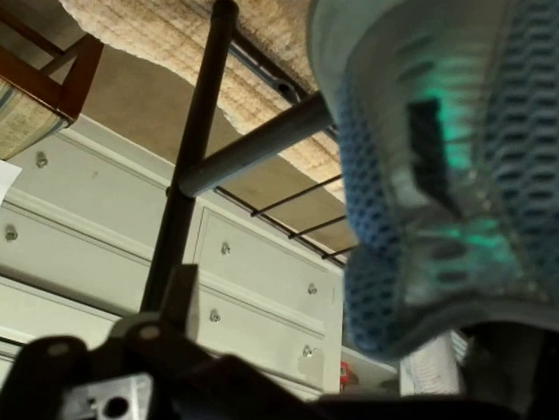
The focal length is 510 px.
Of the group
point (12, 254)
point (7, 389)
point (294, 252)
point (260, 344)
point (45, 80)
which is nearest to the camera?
point (7, 389)

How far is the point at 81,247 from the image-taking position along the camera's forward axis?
1469 millimetres

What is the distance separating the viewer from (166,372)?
0.10 meters

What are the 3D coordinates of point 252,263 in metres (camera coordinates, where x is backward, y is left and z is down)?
(-1.933, 0.105, 0.208)

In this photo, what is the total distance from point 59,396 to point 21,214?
4.817 ft

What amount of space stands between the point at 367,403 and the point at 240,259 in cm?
181.4

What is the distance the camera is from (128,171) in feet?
5.53

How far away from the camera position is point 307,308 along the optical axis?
2059 millimetres

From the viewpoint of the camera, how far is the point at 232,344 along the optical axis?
5.644 feet

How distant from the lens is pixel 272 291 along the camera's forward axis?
1956 mm

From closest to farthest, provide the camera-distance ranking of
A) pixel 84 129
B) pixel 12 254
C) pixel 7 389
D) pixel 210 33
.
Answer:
pixel 7 389 < pixel 210 33 < pixel 12 254 < pixel 84 129

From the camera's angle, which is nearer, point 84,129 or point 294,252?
point 84,129

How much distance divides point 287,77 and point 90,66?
2.729 feet

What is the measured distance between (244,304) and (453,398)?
1770mm

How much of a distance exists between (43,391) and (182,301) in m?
0.04

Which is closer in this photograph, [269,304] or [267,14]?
[267,14]

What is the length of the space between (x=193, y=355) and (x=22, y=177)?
1.51 meters

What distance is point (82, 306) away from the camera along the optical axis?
1368mm

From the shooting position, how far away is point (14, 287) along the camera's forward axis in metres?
1.26

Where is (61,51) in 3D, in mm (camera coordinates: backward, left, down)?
(-1195, 526, -381)

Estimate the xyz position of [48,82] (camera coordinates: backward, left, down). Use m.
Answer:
(-0.963, 0.451, -0.248)

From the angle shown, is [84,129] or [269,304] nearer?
[84,129]

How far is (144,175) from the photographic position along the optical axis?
172.2 centimetres
